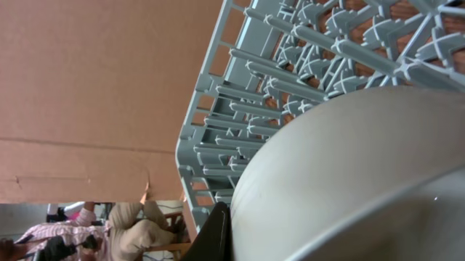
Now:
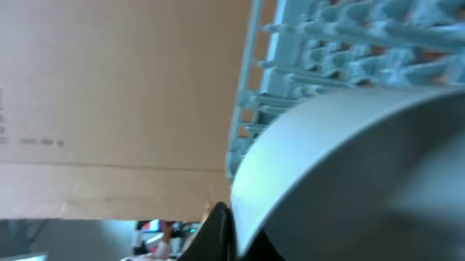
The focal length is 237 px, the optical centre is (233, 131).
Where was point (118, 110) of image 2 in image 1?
[36, 71]
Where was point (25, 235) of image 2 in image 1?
out of view
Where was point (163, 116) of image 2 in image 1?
[101, 86]
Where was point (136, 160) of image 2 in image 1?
[61, 136]
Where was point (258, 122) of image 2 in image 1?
[216, 110]
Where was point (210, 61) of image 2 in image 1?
[167, 29]
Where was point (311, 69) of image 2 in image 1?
[283, 68]
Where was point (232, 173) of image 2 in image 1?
[181, 162]
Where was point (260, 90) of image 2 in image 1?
[223, 77]
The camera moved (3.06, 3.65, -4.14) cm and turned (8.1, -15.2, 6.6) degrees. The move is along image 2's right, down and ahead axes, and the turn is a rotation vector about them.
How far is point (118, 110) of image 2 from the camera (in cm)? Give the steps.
In image 1: (36, 71)
Lens distortion: small
Without the rotation = (36, 71) rotated by (-8.1, 15.2, -6.6) degrees = (124, 128)
Disparity in y = 128 - 110 = 18 px
Pixels from centre = 128 - 131 = -3 px
Depth = (focal length · move down - pixels from centre · move ahead) / disparity = (237 · 3.65 - (-3) · (-4.14)) / 18 = (865.05 - 12.42) / 18 = 852.63 / 18 = 47.4 cm
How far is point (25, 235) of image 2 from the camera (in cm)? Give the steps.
In image 1: out of view, so can't triangulate
Depth ≈ 219.0 cm
